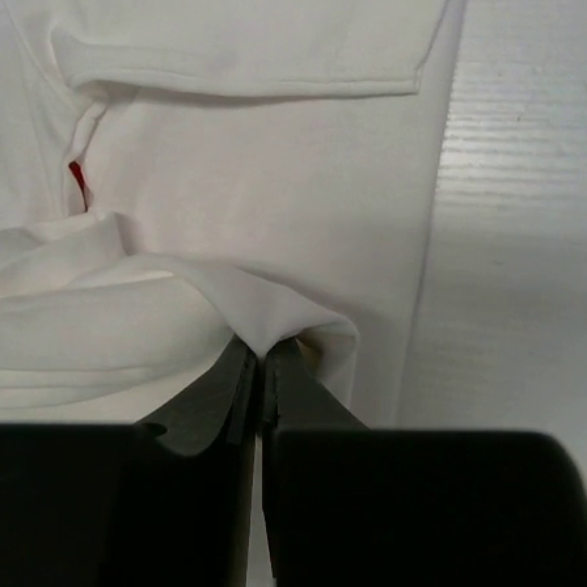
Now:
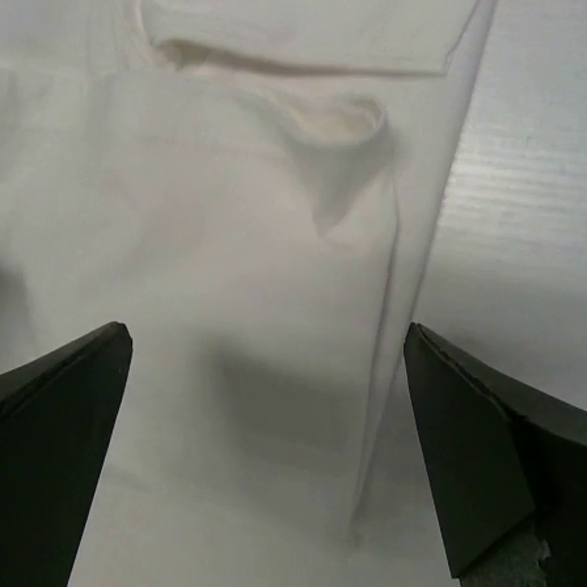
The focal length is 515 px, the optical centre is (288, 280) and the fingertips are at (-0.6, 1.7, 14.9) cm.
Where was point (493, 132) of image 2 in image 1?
[478, 115]
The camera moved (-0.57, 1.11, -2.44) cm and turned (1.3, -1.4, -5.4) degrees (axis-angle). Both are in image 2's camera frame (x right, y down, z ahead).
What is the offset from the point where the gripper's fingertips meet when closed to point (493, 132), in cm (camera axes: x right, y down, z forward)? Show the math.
In image 1: (478, 115)
Lens distortion: small
Corrected for the turn = (478, 115) rotated by (-1.3, 1.4, 5.4) degrees = (505, 145)
Shift in y = 145 - 132 = 13 px
Pixels from centre = 145 - 280 = -135 px
Depth = (focal length × move down - pixels from centre × move ahead) / shift = (515 × 1.11 - (-135) × (-2.44)) / 13 = (571.65 - 329.4) / 13 = 242.25 / 13 = 18.6 cm
Right of the camera = (x - centre x) × depth / focal length = (493 - 288) × 18.6 / 515 = 7.4 cm
Down from the camera = (y - centre y) × depth / focal length = (132 - 280) × 18.6 / 515 = -5.3 cm
Offset = (right, down, depth) - fingertips = (7.4, -5.3, 18.6) - (-0.6, 1.7, 14.9) = (8.0, -7.0, 3.7) cm
If I closed now, would that point be between the fingertips? no
